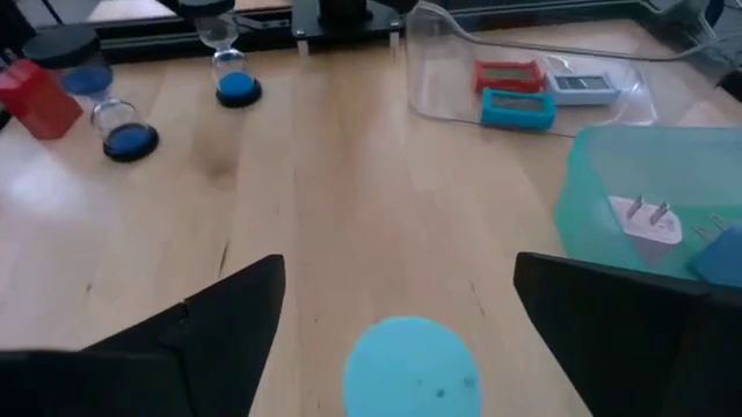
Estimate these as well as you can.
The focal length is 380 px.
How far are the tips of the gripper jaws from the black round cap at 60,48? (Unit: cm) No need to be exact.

31 centimeters

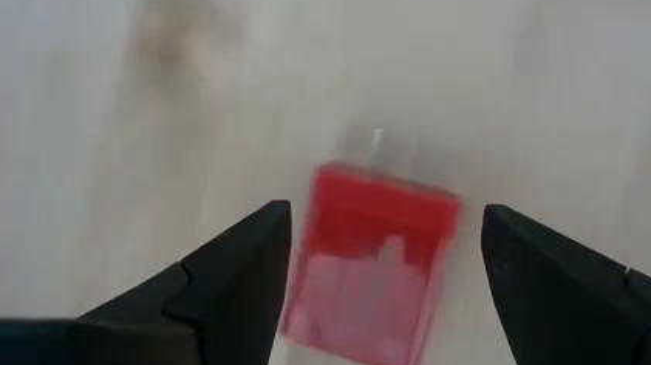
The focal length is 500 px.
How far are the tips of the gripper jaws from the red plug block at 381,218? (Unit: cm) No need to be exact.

4 centimeters

